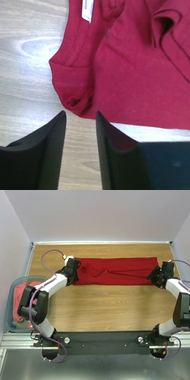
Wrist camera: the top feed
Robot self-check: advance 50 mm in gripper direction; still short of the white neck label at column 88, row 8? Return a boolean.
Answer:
true
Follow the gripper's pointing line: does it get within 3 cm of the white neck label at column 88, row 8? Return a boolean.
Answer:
false
